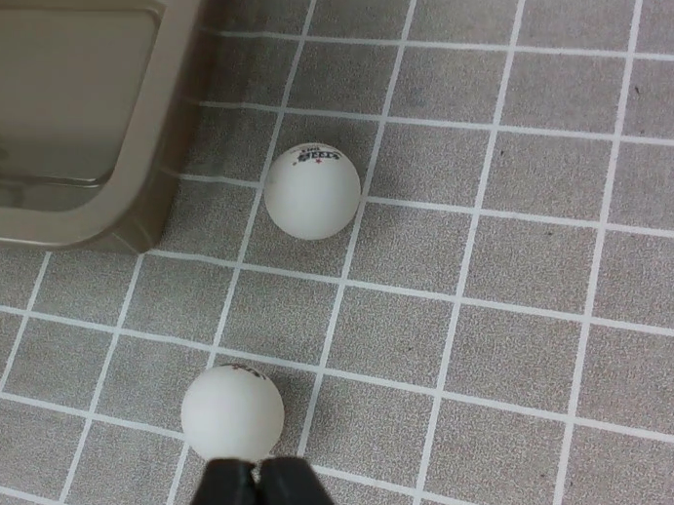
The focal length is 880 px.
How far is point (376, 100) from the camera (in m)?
0.406
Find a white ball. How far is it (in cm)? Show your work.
Pixel: (231, 405)
Opposite edges: (181, 413), (283, 413)
Size in the image = 283 - 181 = 102 px
Actual size: about 3.9 cm
Depth = focal length * actual size / size in the image = 880 * 3.9 / 102 = 33.6 cm
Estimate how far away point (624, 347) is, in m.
0.337
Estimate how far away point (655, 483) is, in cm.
31.7
